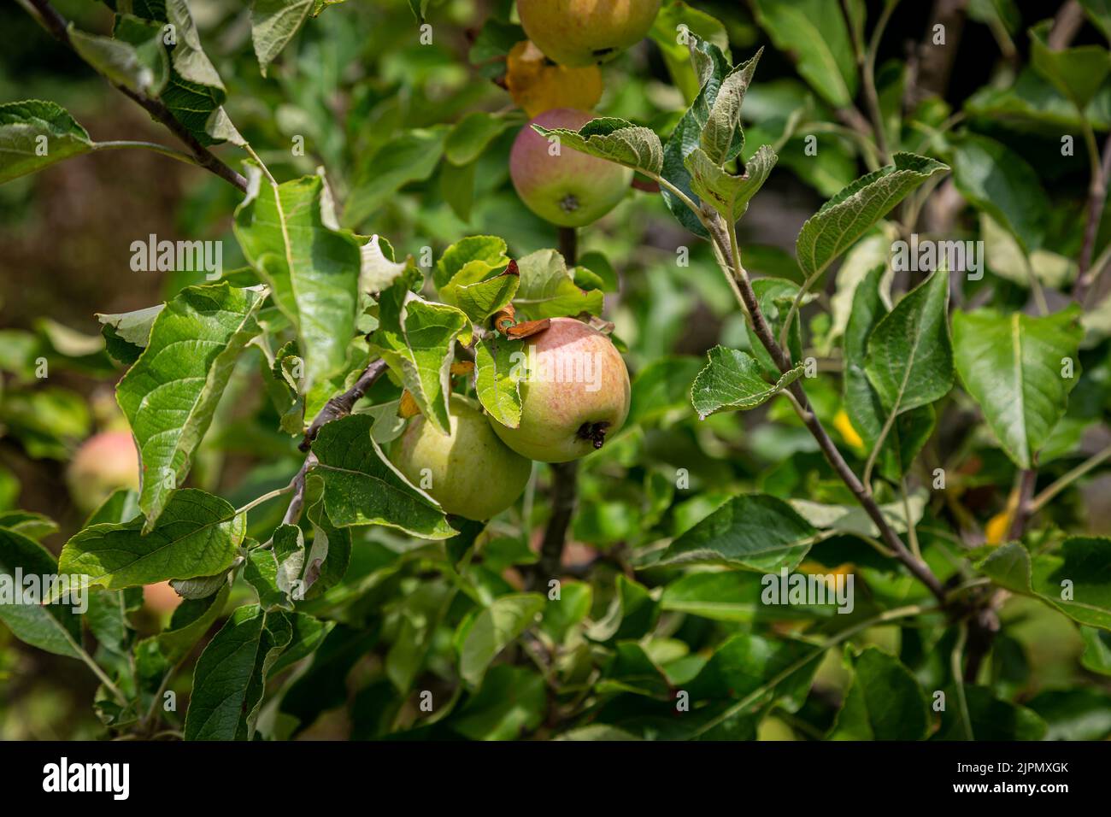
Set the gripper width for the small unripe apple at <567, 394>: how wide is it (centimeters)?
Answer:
Edge to edge, the small unripe apple at <567, 394> spans 5.8cm.
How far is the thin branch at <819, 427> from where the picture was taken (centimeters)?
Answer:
The thin branch at <819, 427> sits 59.9cm from the camera.
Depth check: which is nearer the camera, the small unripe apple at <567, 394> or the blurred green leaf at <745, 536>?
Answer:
In the depth comparison of the small unripe apple at <567, 394> and the blurred green leaf at <745, 536>, the closer one is the small unripe apple.
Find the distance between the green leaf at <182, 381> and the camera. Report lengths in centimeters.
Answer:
The depth of the green leaf at <182, 381> is 52.4cm.
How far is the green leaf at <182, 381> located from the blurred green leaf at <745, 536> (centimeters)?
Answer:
The straight-line distance between the green leaf at <182, 381> and the blurred green leaf at <745, 536> is 27.0cm.
